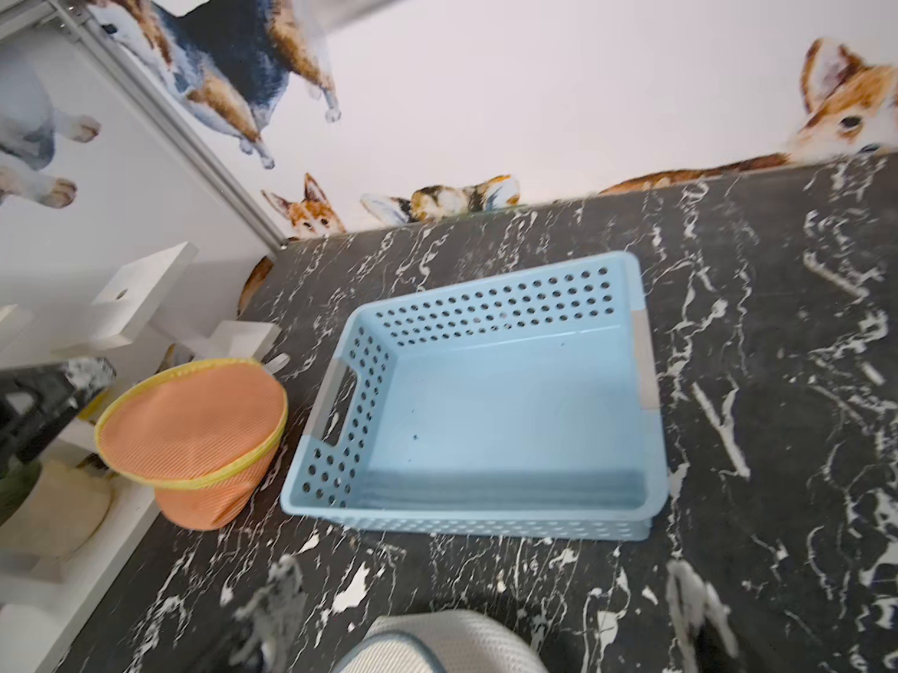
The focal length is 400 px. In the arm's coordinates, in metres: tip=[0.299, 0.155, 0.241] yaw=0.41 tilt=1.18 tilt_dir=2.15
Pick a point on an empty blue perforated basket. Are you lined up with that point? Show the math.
Empty blue perforated basket: pixel (487, 306)
Spot straight below the gripper: (614, 664)
Offset right in the picture ≈ -0.068 m
Offset up in the picture ≈ 0.279 m
Picture right, in the arm's axes = (cos(yaw), sin(yaw)) = (cos(0.41), sin(0.41)) = (0.917, 0.399)
Picture up, in the arm's axes = (-sin(yaw), cos(yaw)) = (-0.399, 0.917)
Move = offset right × picture right + offset up × picture up = -0.068 × (0.917, 0.399) + 0.279 × (-0.399, 0.917) = (-0.174, 0.229) m
New position = tip + move = (0.299, 0.155) + (-0.174, 0.229) = (0.125, 0.384) m
Distance to move = √((-0.174)² + 0.229²) = 0.288 m
Lined up (within 0.02 m)? 0.288 ≥ 0.02, so no
